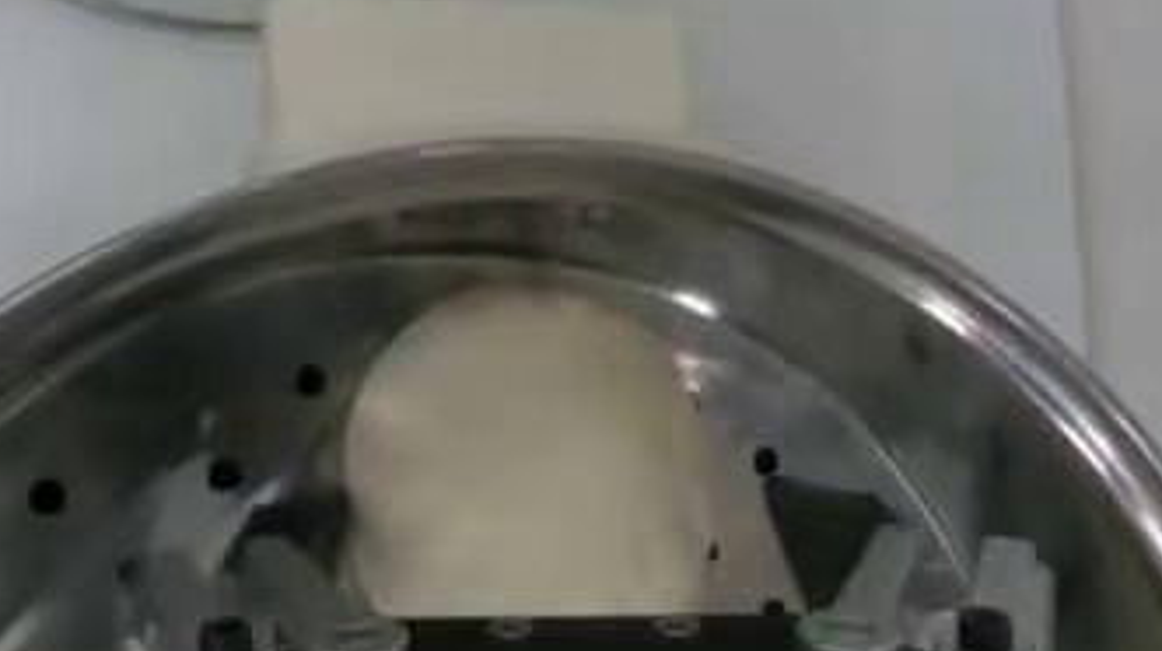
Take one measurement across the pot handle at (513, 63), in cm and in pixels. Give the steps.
Real span ≈ 7.9 cm
Edge pixels: (264, 83), (683, 51)
Apparent span = √((683 - 264)² + (83 - 51)²) = 420 px
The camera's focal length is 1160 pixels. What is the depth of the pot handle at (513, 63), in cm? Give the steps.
Depth = focal length × real span / apparent span = 1160 × 7.9 / 420 = 21.8 cm
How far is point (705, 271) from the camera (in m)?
0.233
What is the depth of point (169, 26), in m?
0.389
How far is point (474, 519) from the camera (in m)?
0.235
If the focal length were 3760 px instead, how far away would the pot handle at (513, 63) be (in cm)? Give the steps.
Depth = focal length × real span / apparent span = 3760 × 7.9 / 420 = 70.7 cm
